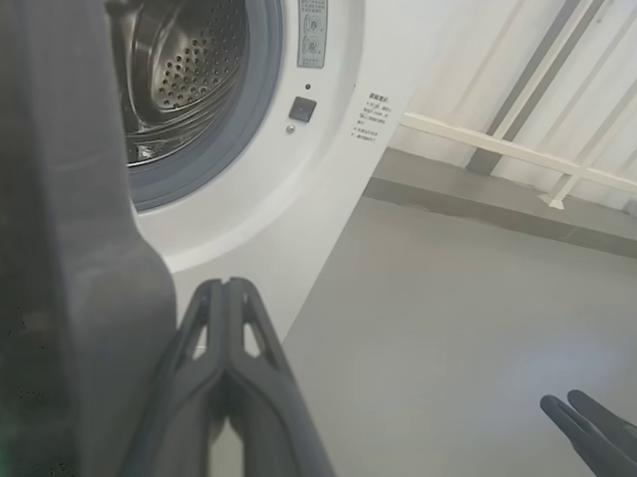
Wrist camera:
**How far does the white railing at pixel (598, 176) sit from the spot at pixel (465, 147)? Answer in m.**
About 0.383 m apart.

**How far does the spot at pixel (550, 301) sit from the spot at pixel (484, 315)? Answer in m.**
About 0.241 m apart.

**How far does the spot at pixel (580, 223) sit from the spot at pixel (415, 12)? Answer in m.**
About 1.347 m apart.

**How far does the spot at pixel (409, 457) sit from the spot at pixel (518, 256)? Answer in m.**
About 0.821 m apart.

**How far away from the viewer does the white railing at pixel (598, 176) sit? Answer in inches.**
62.5 in from the camera.

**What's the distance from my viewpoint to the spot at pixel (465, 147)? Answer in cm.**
It's about 162.5 cm away.

